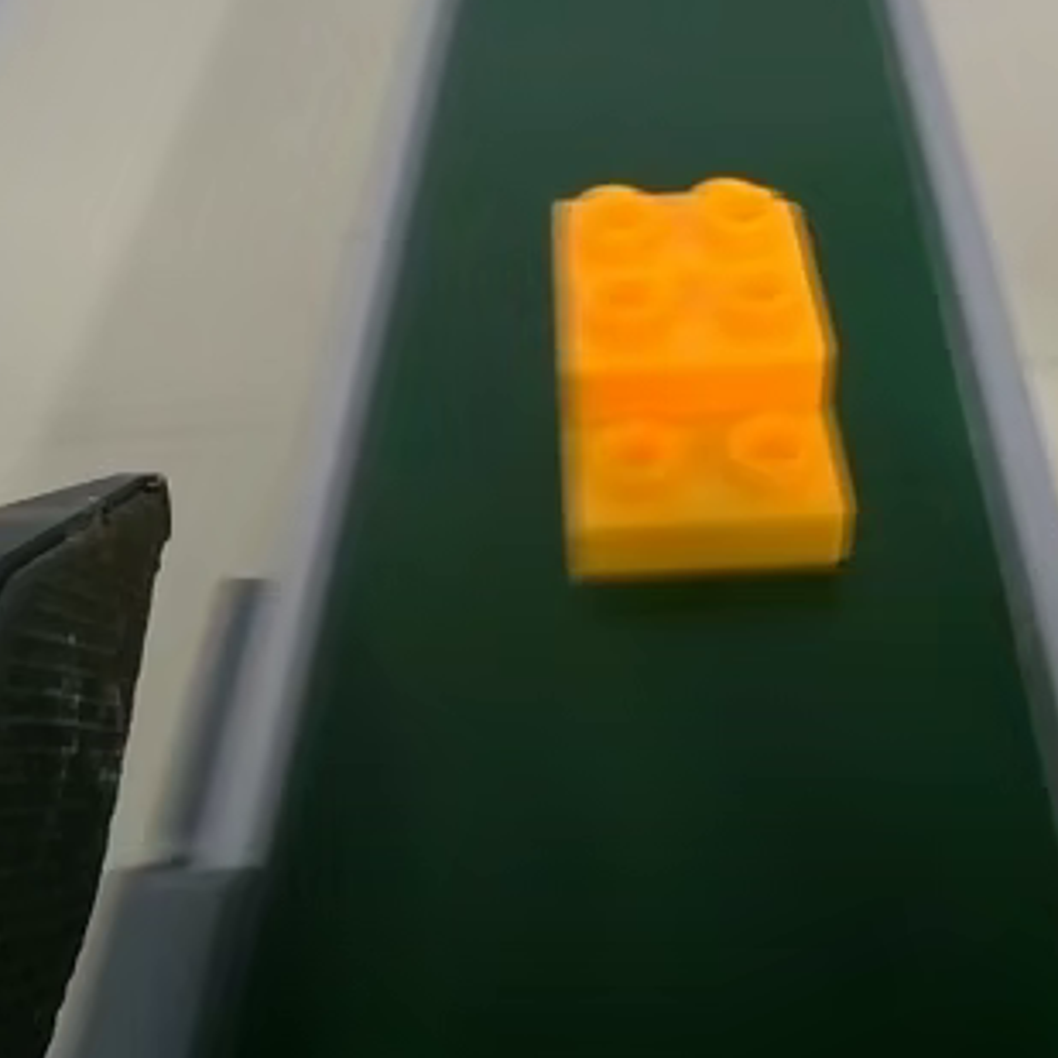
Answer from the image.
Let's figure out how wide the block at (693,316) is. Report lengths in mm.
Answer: roughly 27 mm
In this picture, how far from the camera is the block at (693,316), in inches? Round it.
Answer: Somewhere near 6 in.
